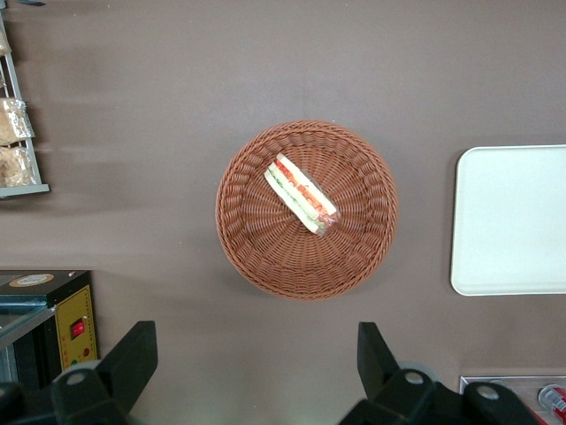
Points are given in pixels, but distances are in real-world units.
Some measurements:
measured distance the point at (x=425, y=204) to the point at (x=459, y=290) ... 172mm
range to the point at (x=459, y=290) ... 623mm
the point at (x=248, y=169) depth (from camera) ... 567mm
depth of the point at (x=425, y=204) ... 603mm
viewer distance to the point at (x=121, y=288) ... 634mm
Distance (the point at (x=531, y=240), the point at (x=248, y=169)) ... 517mm
